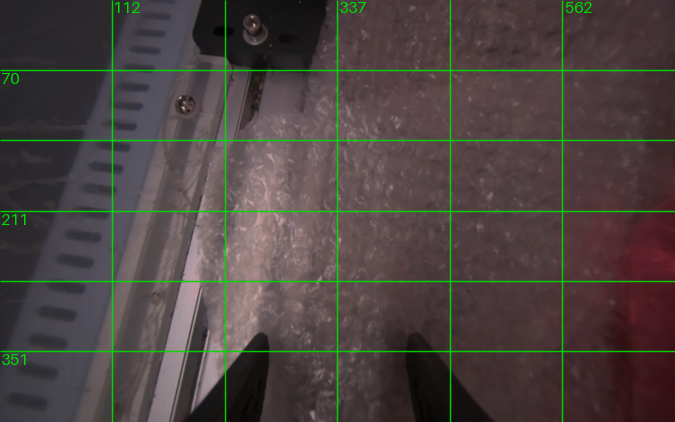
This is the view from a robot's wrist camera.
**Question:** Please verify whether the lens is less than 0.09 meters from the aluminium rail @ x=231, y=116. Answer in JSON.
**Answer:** {"result": false}

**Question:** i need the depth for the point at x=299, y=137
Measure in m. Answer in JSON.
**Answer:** {"result_m": 0.123}

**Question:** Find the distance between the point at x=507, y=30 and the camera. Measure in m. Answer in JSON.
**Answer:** {"result_m": 0.131}

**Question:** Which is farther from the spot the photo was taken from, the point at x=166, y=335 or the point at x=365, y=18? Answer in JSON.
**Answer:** {"result": "point at x=365, y=18"}

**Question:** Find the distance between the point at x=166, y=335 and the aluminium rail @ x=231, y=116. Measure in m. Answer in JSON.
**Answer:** {"result_m": 0.102}

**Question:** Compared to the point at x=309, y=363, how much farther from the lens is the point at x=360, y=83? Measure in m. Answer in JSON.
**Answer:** {"result_m": 0.026}

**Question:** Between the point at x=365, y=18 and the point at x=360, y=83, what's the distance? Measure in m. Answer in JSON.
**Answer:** {"result_m": 0.040}

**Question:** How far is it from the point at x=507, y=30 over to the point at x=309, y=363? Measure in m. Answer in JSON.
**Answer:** {"result_m": 0.190}

